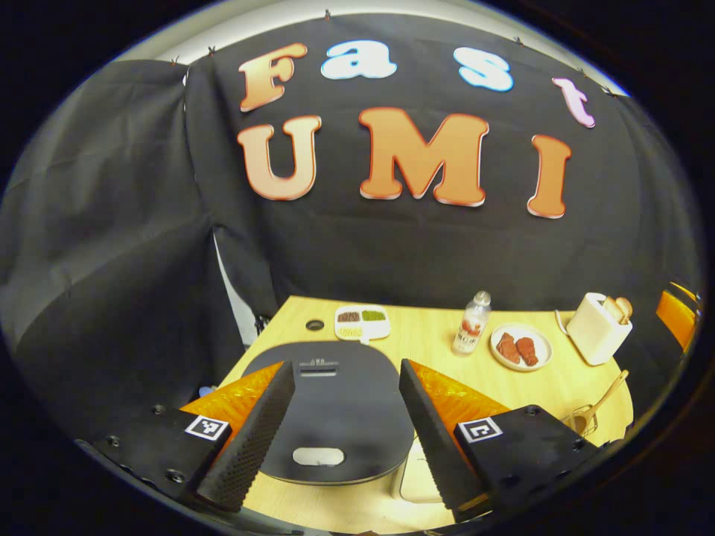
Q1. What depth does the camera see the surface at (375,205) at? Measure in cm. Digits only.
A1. 67

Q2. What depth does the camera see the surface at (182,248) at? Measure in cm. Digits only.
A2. 70

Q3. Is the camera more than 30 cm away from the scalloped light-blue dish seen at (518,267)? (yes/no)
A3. no scalloped light-blue dish in this image

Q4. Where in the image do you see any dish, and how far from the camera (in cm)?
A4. (360,323), 69 cm

